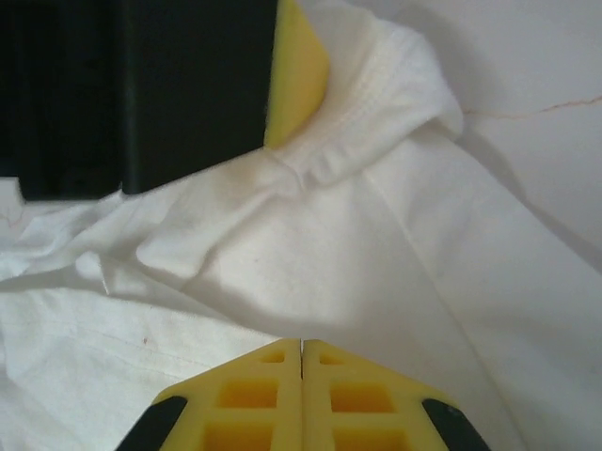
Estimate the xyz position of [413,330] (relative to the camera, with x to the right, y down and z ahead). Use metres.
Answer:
(0.034, 0.031, 0.109)

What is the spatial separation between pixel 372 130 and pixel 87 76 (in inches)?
2.95

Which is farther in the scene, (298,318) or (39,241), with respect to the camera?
(39,241)

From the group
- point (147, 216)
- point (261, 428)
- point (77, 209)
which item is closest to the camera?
point (261, 428)

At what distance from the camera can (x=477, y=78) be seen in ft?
0.397

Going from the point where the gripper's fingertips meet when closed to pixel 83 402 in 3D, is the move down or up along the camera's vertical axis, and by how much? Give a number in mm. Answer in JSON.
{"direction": "down", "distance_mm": 37}

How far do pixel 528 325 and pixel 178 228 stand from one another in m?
0.116

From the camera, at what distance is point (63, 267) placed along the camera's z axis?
6.38 inches

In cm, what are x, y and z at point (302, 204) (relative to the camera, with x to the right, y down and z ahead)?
(0.1, -0.7, 12.9)

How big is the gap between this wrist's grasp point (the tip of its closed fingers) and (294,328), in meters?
0.029

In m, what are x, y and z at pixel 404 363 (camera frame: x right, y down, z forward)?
(0.031, 0.041, 0.108)

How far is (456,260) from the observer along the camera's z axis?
0.107 metres

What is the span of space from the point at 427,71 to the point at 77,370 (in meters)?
0.166

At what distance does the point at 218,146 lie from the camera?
0.281 ft

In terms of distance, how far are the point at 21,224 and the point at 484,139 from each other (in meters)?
0.265

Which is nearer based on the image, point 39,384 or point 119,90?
point 119,90

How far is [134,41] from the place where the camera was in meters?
0.068

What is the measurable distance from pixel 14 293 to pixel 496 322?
187 mm

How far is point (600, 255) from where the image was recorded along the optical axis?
3.62 inches

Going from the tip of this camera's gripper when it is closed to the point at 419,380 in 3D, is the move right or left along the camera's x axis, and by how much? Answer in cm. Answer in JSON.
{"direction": "right", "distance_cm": 3.3}

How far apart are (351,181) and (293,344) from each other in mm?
59

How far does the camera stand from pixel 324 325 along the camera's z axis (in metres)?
0.120

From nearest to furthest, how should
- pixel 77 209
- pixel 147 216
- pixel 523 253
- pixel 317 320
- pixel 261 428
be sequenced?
pixel 261 428
pixel 523 253
pixel 317 320
pixel 147 216
pixel 77 209

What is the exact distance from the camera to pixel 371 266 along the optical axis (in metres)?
0.118

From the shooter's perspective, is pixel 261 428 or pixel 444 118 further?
pixel 444 118

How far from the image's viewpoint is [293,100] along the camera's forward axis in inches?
3.77

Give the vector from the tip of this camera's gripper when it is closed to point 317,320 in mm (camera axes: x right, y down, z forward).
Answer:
(5, -2, 27)
